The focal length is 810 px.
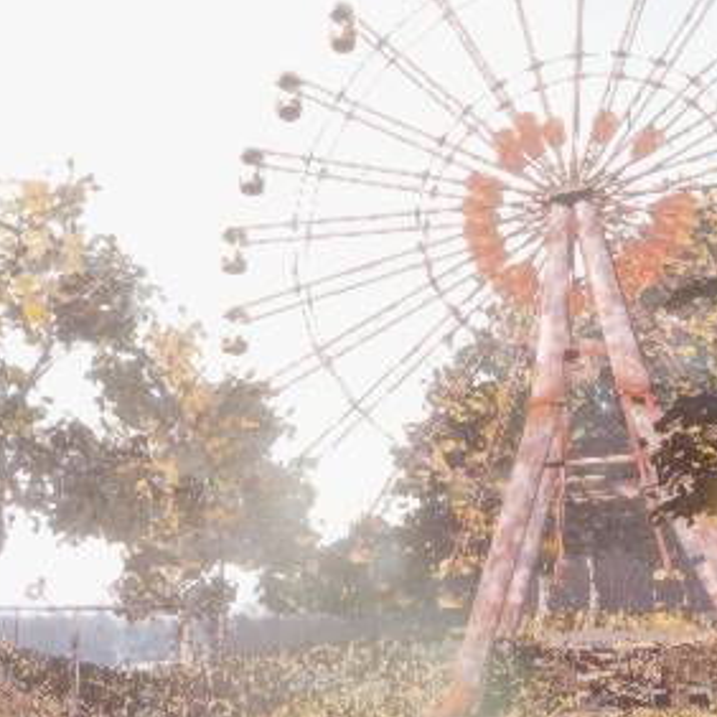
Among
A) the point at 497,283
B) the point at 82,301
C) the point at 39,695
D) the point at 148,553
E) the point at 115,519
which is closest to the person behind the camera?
the point at 39,695

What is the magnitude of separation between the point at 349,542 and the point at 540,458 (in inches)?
1062

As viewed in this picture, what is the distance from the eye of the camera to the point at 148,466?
48.4 meters

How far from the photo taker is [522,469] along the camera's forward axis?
40.3 meters

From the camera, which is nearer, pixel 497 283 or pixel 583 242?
pixel 583 242

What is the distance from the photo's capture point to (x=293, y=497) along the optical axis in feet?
154

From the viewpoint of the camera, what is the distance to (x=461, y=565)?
141 ft

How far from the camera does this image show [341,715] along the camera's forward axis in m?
35.4

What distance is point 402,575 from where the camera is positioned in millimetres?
65212

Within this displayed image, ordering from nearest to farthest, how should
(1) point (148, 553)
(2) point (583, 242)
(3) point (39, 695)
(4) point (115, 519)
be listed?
(3) point (39, 695) < (2) point (583, 242) < (4) point (115, 519) < (1) point (148, 553)

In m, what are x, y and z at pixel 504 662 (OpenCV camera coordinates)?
(8.04, 16.94, 43.09)

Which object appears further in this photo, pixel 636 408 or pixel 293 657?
pixel 293 657

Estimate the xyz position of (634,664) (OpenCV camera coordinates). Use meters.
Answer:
(13.06, 14.68, 37.13)

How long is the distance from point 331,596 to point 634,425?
30255 mm

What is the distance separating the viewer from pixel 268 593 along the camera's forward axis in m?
71.2

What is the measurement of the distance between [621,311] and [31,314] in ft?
113

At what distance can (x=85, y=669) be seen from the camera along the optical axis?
45206mm

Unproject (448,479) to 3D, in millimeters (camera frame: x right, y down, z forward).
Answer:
(6322, 8881, 57100)

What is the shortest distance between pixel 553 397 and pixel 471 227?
12.3 m

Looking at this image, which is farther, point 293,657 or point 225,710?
point 293,657

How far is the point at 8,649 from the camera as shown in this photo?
44309 millimetres

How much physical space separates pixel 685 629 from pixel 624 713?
47.9 meters

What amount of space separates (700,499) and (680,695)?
44.7 feet
